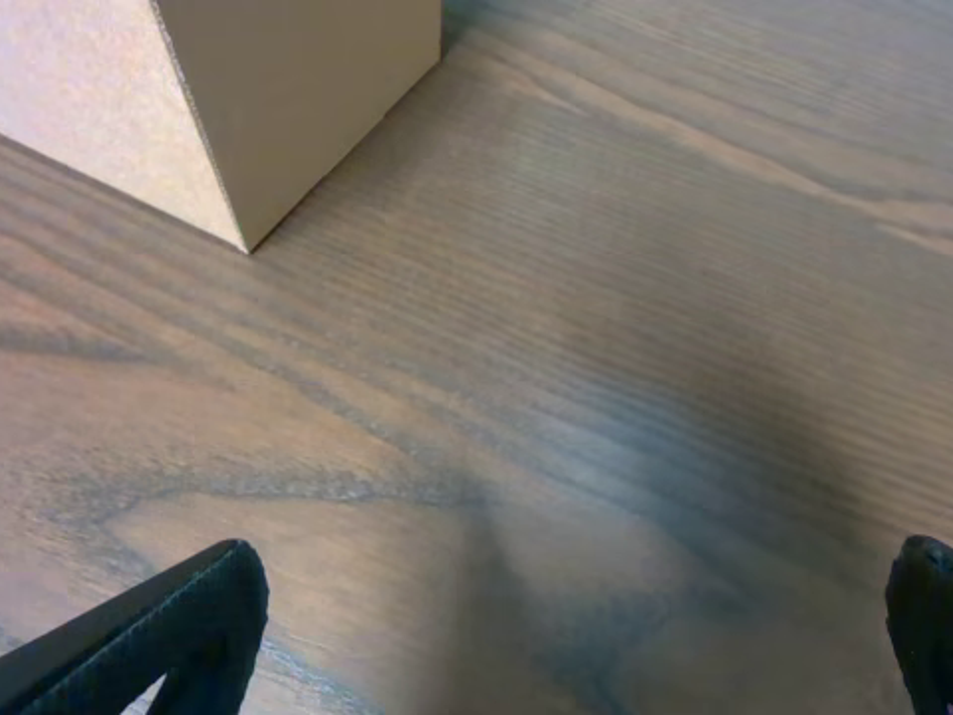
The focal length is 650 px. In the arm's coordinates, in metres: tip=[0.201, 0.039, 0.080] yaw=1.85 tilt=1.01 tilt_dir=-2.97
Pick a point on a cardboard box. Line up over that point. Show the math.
Cardboard box: at (203, 100)
Going straight down, the gripper lands at: (512, 671)
Offset right in the picture ≈ -0.098 m
Offset up in the picture ≈ 0.131 m
Picture right, in the arm's axes = (cos(yaw), sin(yaw)) = (cos(1.85), sin(1.85)) = (-0.276, 0.961)
Picture up, in the arm's axes = (-sin(yaw), cos(yaw)) = (-0.961, -0.276)
Move = offset right · picture right + offset up · picture up = -0.098 · (-0.276, 0.961) + 0.131 · (-0.961, -0.276) = (-0.099, -0.130) m
New position = tip + move = (0.201, 0.039) + (-0.099, -0.130) = (0.102, -0.091) m
Distance to move = √((-0.099)² + (-0.130)²) = 0.163 m
Already lined up (within 0.02 m)? 0.163 ≥ 0.02, so no
